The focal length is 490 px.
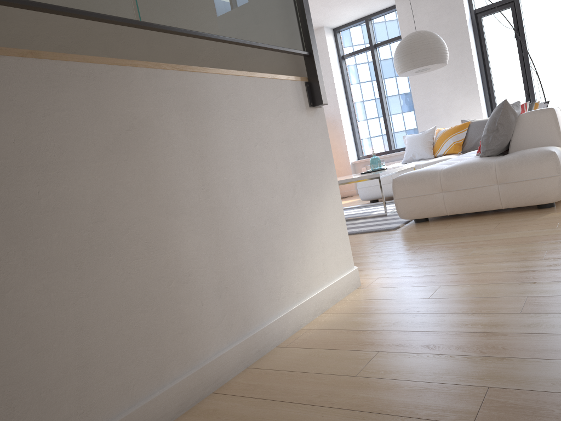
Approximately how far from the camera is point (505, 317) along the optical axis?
1.66m

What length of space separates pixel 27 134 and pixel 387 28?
319 inches

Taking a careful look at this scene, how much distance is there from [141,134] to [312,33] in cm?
118

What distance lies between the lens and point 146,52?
2.24 m

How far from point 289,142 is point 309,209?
31 centimetres

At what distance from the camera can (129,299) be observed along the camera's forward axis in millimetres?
1344

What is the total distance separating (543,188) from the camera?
11.3 ft

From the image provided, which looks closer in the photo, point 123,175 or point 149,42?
point 123,175

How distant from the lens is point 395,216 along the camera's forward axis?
471 cm

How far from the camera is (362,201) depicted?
7.19 m

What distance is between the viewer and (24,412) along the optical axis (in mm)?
1083

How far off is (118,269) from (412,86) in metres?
7.27

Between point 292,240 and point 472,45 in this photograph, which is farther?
point 472,45

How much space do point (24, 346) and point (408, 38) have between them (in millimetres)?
5175

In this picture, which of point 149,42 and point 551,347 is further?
point 149,42

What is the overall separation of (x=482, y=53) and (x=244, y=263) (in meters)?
7.14

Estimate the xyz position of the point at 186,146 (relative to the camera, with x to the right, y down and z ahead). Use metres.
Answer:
(-0.31, -0.21, 1.60)

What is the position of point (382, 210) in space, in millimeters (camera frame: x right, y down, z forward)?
(1130, 3, 5374)

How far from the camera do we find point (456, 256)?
2660mm

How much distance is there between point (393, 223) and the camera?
13.9 feet

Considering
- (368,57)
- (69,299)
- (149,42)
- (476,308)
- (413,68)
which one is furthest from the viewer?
(368,57)

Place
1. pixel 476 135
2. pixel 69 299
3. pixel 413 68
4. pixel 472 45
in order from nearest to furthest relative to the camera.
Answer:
pixel 69 299 < pixel 413 68 < pixel 476 135 < pixel 472 45

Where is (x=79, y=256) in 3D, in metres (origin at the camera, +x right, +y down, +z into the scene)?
(-0.51, 0.12, 1.24)
